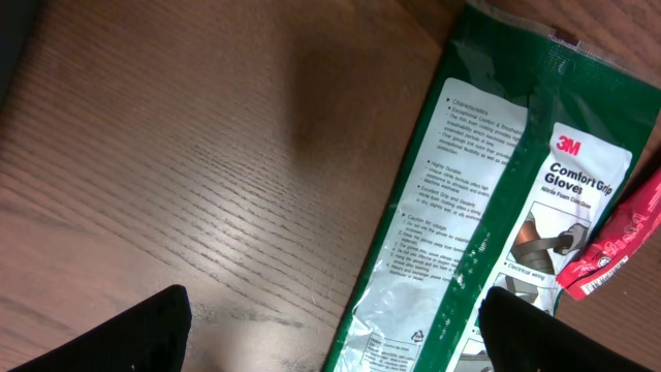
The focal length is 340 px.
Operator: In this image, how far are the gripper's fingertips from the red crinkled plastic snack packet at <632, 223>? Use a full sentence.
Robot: The gap between the jaw tips and the red crinkled plastic snack packet at <632, 223> is about 21.2 centimeters.
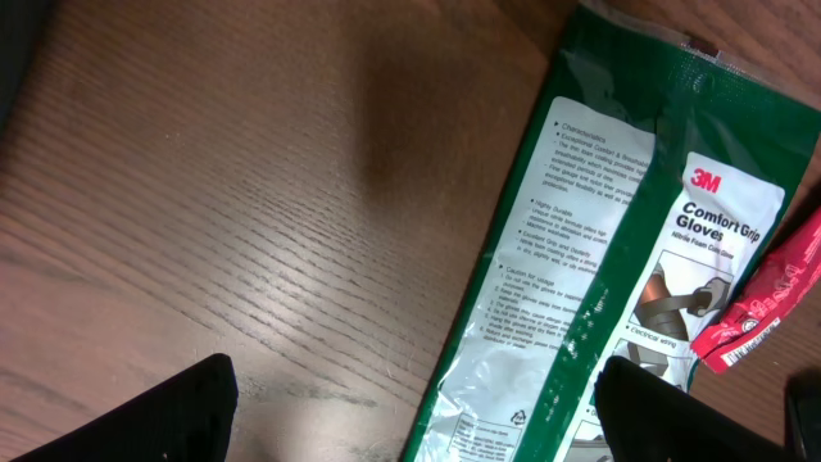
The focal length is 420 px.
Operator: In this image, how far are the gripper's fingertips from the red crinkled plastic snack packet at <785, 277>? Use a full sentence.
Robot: The gap between the jaw tips and the red crinkled plastic snack packet at <785, 277> is about 21.1 centimeters.
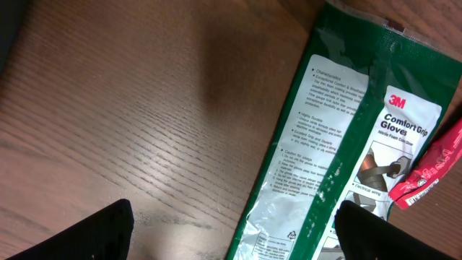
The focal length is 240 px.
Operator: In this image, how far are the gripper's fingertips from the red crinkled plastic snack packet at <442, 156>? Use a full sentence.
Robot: The gap between the jaw tips and the red crinkled plastic snack packet at <442, 156> is about 21.2 centimeters.
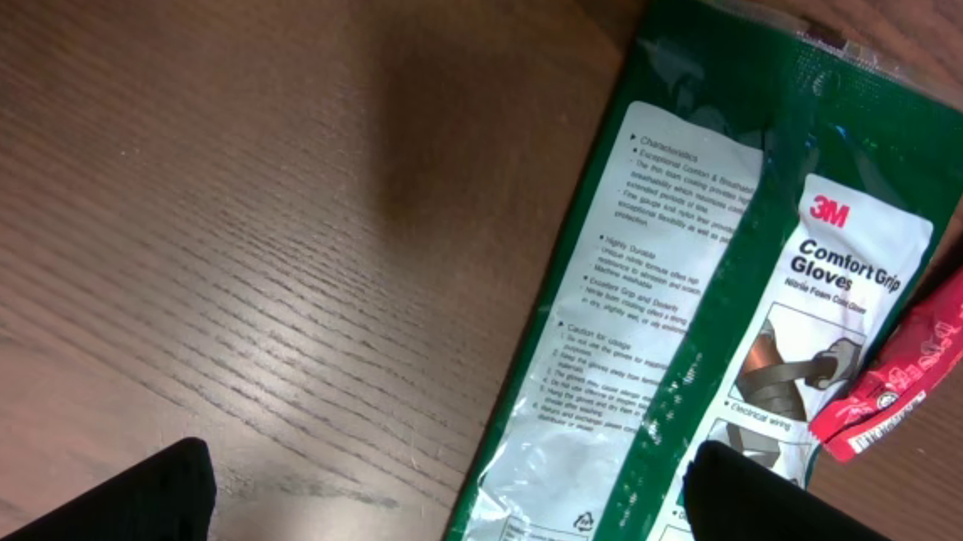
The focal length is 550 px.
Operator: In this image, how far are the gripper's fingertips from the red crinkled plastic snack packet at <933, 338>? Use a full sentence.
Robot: The gap between the jaw tips and the red crinkled plastic snack packet at <933, 338> is about 21.1 centimeters.
